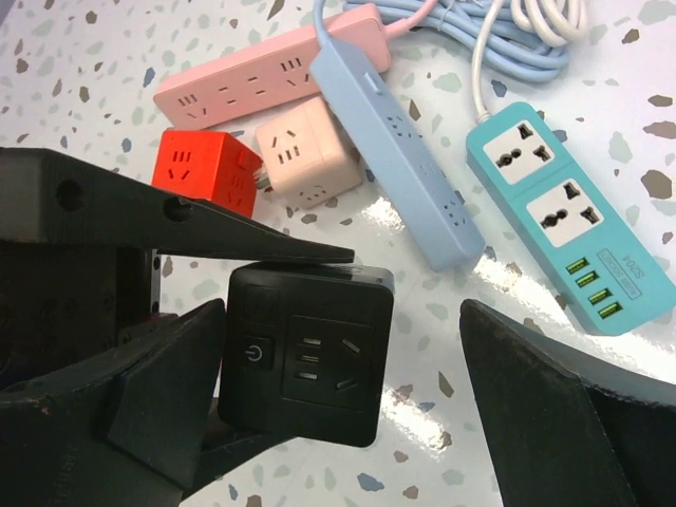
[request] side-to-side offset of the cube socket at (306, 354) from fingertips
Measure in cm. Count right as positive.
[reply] -1.2
